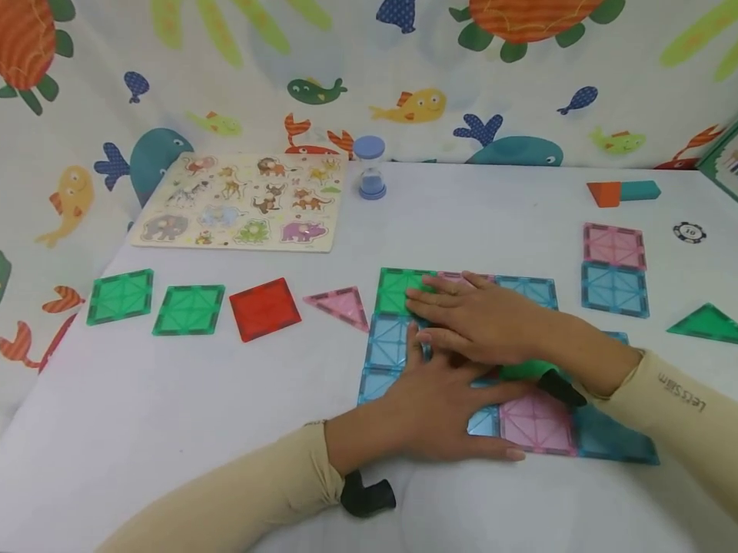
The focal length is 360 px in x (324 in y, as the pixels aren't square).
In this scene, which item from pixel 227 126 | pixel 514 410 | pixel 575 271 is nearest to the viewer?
pixel 514 410

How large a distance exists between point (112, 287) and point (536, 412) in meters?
0.559

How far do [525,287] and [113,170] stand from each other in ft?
1.993

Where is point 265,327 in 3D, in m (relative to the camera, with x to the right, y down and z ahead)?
(-0.127, 0.069, 0.450)

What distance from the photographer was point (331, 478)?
0.945 ft

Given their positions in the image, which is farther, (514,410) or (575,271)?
(575,271)

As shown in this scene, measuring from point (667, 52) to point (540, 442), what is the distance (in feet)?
1.686

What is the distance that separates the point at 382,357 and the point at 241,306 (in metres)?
0.196

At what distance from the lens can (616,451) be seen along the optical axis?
0.346 m

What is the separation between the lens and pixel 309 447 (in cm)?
30.1

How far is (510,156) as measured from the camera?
0.574 m

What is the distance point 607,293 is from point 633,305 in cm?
3.2

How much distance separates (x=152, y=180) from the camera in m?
0.605

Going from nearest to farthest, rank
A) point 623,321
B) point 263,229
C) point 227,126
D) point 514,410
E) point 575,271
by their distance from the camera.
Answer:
point 514,410 < point 623,321 < point 575,271 < point 263,229 < point 227,126

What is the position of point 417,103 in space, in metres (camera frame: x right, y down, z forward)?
(0.069, -0.271, 0.504)

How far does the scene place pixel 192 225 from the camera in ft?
1.810

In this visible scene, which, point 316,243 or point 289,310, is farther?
point 316,243

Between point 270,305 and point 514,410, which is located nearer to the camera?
point 514,410

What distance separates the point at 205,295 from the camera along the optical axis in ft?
1.591

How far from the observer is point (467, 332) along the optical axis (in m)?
0.349

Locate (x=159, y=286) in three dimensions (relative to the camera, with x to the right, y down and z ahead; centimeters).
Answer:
(-28.3, 1.5, 49.9)

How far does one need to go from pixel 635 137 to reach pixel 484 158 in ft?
0.701

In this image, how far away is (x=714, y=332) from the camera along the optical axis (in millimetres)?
405
